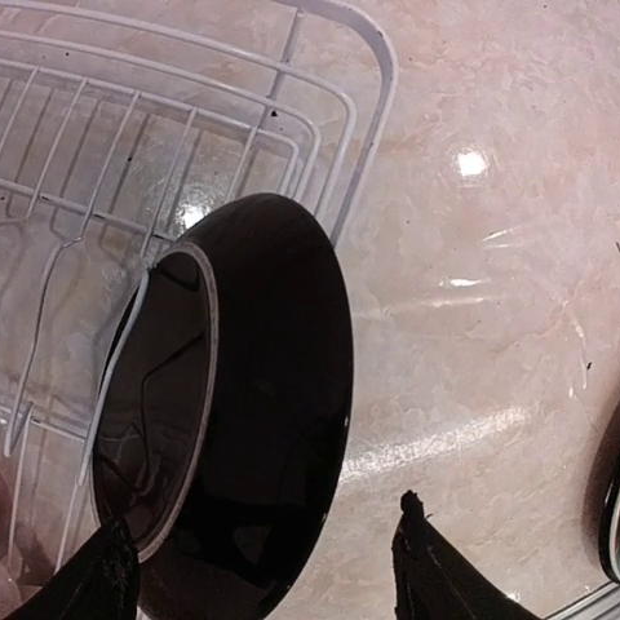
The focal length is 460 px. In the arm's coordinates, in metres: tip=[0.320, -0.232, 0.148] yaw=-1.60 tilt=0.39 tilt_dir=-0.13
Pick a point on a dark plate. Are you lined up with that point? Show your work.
Dark plate: at (262, 413)
Going straight down, the gripper lands at: (262, 537)
Gap right in the picture ~ 0.000 m
Gap up in the picture ~ 0.029 m
Picture right, in the arm's axes = (cos(yaw), sin(yaw)) = (cos(-1.60), sin(-1.60)) = (-0.029, -1.000)
Picture up, in the arm's axes = (-sin(yaw), cos(yaw)) = (1.000, -0.029)
Move = gap right * picture right + gap up * picture up = 0.000 * (-0.029, -1.000) + 0.029 * (1.000, -0.029) = (0.029, -0.001) m
Target = tip + move = (0.320, -0.232) + (0.029, -0.001) = (0.349, -0.233) m
Distance to move = sqrt(0.029**2 + (-0.001)**2) = 0.029 m
Lined up (within 0.02 m)? 0.029 >= 0.02, so no
